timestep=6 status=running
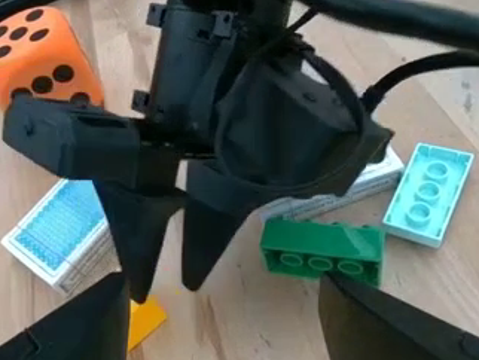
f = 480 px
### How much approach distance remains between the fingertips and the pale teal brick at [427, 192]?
170 millimeters

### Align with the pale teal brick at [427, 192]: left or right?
right

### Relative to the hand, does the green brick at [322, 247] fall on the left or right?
right

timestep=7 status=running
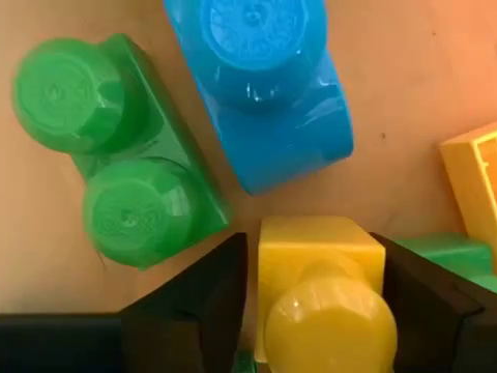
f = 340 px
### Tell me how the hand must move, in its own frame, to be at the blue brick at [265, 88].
left: 12 millimeters, up: 51 millimeters and back: 30 millimeters

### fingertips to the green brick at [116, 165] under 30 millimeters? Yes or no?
no

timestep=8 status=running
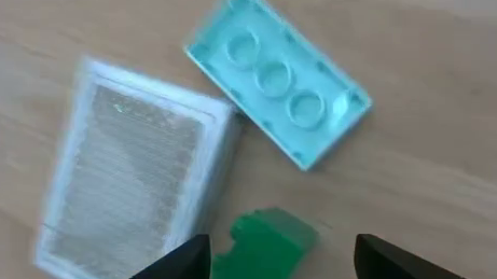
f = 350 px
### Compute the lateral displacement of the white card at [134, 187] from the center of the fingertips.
left: 55 millimeters

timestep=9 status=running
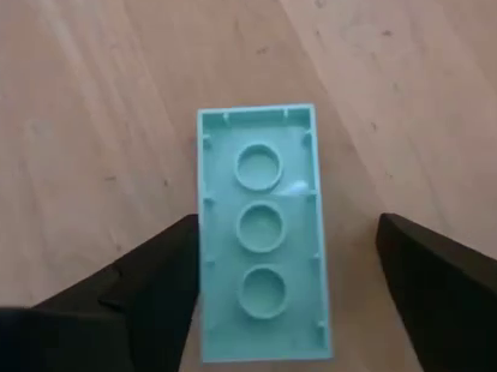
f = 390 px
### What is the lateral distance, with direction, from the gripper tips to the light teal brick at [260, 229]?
left: 9 millimeters

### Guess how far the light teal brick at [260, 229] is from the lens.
96 millimeters

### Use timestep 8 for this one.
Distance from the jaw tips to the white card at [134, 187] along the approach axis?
31 millimeters

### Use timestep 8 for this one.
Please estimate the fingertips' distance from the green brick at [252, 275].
13 millimeters

